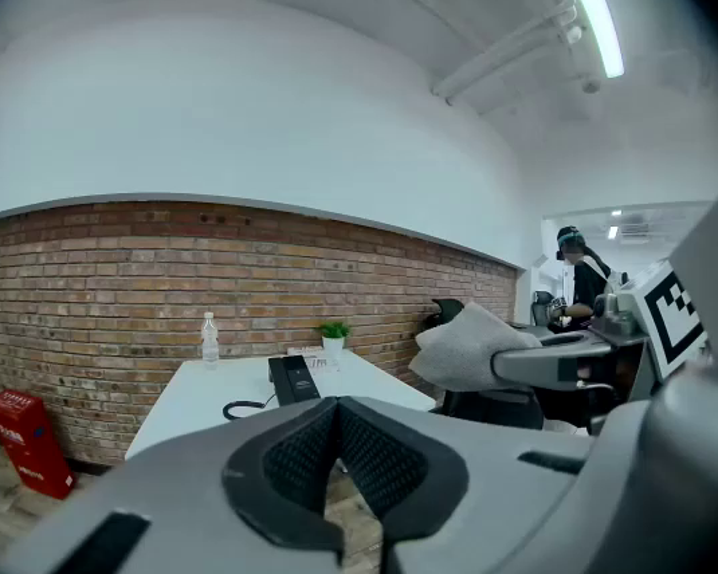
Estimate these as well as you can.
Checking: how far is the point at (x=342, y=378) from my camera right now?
about 0.708 metres
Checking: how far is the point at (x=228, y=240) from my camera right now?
about 0.777 metres
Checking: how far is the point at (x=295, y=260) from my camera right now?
about 0.938 metres
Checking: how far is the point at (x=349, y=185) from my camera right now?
about 0.927 metres
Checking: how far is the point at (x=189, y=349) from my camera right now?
about 0.677 metres
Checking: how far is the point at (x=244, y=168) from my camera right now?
about 0.680 metres
